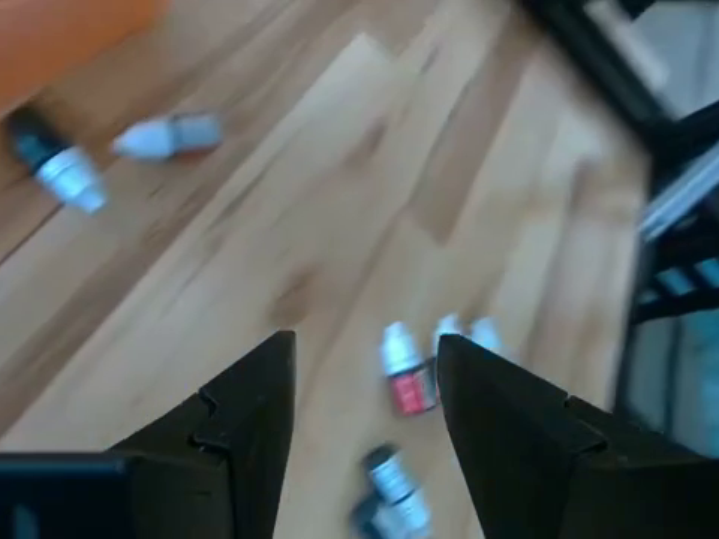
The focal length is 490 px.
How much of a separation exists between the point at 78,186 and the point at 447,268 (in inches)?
8.71

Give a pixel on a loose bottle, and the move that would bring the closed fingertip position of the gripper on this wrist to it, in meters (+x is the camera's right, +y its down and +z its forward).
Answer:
(408, 373), offset (0.022, 0.036, 0.155)

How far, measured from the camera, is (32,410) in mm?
177

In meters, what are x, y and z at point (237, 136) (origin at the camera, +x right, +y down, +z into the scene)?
(-0.067, -0.073, 0.262)

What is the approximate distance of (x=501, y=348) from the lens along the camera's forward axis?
1.096ft

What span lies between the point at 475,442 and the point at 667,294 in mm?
717

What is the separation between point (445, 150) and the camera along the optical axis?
0.36 meters

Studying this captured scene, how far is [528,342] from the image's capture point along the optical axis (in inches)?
13.87

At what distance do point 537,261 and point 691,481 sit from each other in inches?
14.11

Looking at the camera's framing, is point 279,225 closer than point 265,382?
No

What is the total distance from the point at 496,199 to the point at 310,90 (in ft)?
0.54

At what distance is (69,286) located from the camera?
196 millimetres

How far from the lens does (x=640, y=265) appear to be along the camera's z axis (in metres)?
0.48

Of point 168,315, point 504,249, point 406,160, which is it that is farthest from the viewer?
point 504,249

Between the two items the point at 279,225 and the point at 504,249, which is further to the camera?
the point at 504,249

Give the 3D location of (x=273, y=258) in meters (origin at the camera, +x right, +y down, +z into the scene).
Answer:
(-0.046, -0.006, 0.254)

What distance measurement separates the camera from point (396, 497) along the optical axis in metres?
0.24

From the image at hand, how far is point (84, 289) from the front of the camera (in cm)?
19.9
